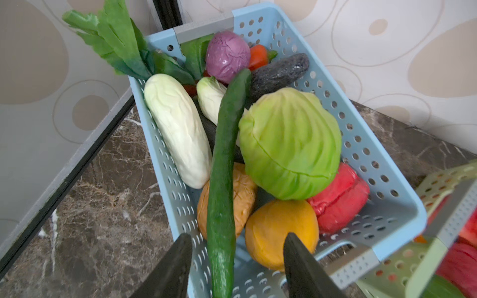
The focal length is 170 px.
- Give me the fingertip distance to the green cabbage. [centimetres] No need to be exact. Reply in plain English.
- Around 7 cm to the green cabbage.
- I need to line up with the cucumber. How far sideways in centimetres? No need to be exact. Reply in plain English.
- 1 cm left to line up with the cucumber.
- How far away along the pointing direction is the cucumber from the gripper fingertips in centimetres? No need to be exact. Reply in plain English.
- Around 8 cm to go.
